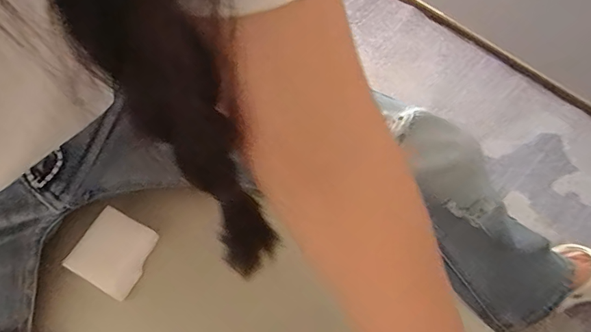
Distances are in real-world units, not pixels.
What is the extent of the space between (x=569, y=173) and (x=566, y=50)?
259 millimetres

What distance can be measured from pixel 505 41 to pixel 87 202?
939 mm

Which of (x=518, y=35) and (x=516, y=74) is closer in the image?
(x=518, y=35)

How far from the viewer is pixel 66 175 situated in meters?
0.34

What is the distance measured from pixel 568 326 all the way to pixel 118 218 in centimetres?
79.2

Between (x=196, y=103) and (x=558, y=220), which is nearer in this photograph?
(x=196, y=103)

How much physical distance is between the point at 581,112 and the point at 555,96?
0.07 metres

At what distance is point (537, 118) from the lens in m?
0.99

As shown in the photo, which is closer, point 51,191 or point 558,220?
point 51,191

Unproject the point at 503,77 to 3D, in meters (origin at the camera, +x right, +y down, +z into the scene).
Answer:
(0.505, -0.218, 1.046)

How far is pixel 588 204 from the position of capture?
892 millimetres

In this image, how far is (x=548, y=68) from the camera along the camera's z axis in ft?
3.09

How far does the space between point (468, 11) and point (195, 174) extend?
0.96 m

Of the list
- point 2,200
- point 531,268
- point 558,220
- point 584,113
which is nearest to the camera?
point 2,200

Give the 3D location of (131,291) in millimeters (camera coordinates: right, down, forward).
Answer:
(-142, 108, 366)

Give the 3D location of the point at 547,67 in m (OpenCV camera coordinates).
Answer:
(0.553, -0.217, 0.944)

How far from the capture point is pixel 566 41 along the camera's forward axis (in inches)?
32.94

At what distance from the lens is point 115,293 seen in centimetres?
36.0

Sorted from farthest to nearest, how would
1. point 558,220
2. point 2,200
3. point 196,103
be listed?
point 558,220
point 2,200
point 196,103

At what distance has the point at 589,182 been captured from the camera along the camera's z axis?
2.992 feet

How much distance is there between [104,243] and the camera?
367 millimetres

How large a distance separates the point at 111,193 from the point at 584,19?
81.9cm

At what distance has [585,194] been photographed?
0.90m
